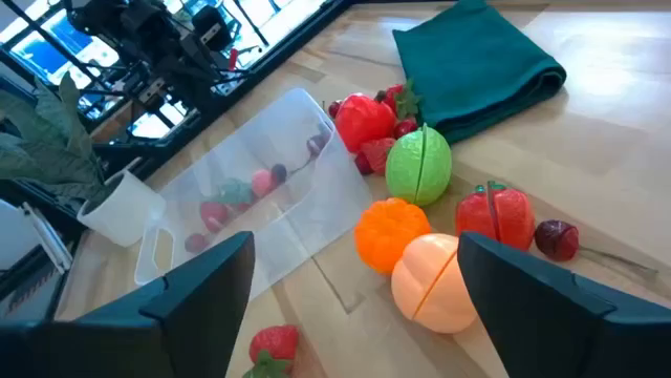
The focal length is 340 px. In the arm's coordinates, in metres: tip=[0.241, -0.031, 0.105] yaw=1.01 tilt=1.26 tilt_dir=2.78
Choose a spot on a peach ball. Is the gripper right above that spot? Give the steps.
Peach ball: pixel (435, 282)
Going straight down, the gripper lands at: (473, 369)
Error right in the picture ≈ 0.001 m
Error up in the picture ≈ 0.027 m
Picture right, in the arm's axes = (cos(yaw), sin(yaw)) = (cos(1.01), sin(1.01)) = (0.532, 0.847)
Picture up, in the arm's axes = (-sin(yaw), cos(yaw)) = (-0.847, 0.532)
Move = error right × picture right + error up × picture up = 0.001 × (0.532, 0.847) + 0.027 × (-0.847, 0.532) = (-0.022, 0.015) m
Goal = tip + move = (0.241, -0.031) + (-0.022, 0.015) = (0.219, -0.016) m
Length of the move = √((-0.022)² + 0.015²) = 0.027 m
Lined up (within 0.02 m)? 0.027 ≥ 0.02, so no
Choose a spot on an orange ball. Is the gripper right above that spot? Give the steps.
Orange ball: pixel (390, 233)
Going straight down, the gripper lands at: (473, 369)
Error right in the picture ≈ -0.021 m
Error up in the picture ≈ 0.077 m
Picture right, in the arm's axes = (cos(yaw), sin(yaw)) = (cos(1.01), sin(1.01)) = (0.532, 0.847)
Picture up, in the arm's axes = (-sin(yaw), cos(yaw)) = (-0.847, 0.532)
Move = error right × picture right + error up × picture up = -0.021 × (0.532, 0.847) + 0.077 × (-0.847, 0.532) = (-0.076, 0.023) m
Goal = tip + move = (0.241, -0.031) + (-0.076, 0.023) = (0.165, -0.008) m
Length of the move = √((-0.076)² + 0.023²) = 0.079 m
Lined up (within 0.02 m)? 0.079 ≥ 0.02, so no
